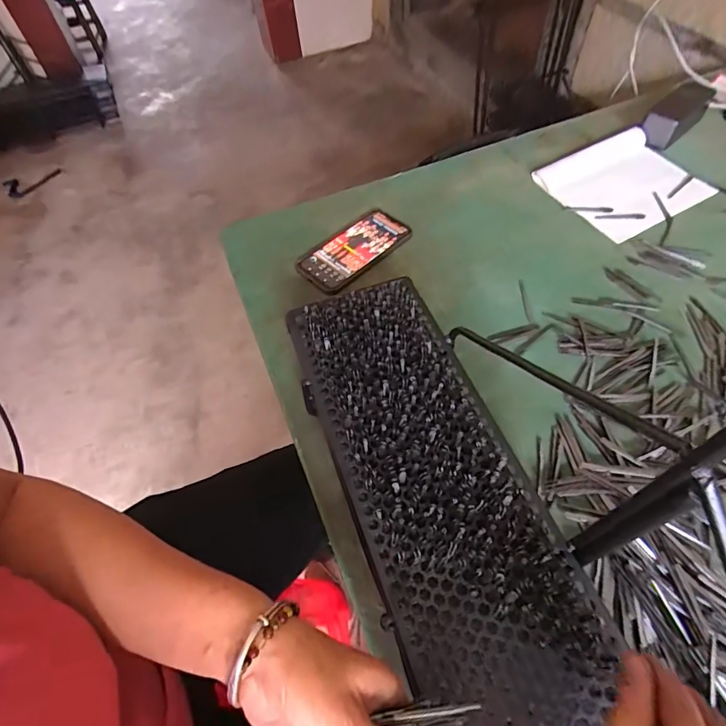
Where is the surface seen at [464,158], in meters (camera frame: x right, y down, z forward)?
(0.168, -0.337, 0.736)

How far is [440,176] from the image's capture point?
0.71m

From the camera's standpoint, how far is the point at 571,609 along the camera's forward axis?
1.005 feet

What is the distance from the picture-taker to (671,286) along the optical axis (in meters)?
0.56

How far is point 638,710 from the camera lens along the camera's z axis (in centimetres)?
21.7

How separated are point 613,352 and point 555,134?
1.448 ft

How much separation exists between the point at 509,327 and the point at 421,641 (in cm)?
35.7

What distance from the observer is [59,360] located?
131.0cm

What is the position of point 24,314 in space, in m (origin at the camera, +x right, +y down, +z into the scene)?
(-1.245, -0.177, 1.639)

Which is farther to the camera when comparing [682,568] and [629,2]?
[629,2]

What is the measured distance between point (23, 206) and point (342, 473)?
217.4 centimetres

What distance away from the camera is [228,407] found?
1.20m

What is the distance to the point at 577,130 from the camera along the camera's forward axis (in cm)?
73.6

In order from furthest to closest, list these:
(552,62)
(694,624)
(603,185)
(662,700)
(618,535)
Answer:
(552,62) → (603,185) → (694,624) → (618,535) → (662,700)

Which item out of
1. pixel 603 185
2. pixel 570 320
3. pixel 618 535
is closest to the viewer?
pixel 618 535

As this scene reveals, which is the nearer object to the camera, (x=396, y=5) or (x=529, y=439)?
(x=529, y=439)

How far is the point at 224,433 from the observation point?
46.58 inches

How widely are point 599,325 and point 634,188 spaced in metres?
0.28

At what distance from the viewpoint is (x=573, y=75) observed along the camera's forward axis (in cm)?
128.2

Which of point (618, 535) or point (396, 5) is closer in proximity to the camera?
point (618, 535)

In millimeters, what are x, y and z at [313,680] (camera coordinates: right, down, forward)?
(-28, 178, 250)

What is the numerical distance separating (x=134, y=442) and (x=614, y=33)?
5.353ft

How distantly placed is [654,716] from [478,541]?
0.14 m
